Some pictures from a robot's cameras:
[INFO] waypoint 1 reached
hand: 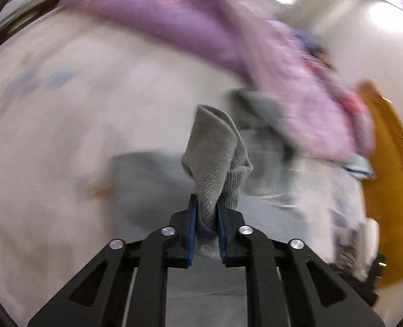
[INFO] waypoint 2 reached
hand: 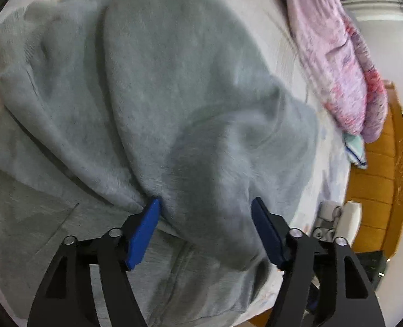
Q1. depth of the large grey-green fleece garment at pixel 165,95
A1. 0.124 m.

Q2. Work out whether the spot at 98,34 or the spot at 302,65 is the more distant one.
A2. The spot at 302,65.

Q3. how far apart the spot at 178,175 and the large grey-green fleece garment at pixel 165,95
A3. 0.065 m.

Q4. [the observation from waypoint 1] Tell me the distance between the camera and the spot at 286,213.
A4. 0.312 m.

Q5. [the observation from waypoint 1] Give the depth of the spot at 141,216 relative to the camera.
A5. 0.189 m.

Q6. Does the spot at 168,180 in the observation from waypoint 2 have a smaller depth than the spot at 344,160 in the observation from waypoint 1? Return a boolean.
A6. True

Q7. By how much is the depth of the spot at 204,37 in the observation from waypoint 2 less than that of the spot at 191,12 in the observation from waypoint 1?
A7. 0.215 m.

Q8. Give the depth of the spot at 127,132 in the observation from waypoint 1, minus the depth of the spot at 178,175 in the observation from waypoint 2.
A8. 0.091 m.

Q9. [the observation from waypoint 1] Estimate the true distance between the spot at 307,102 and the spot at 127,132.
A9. 0.558 m.

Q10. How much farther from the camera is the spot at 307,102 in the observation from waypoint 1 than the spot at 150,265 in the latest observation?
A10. 0.335 m.

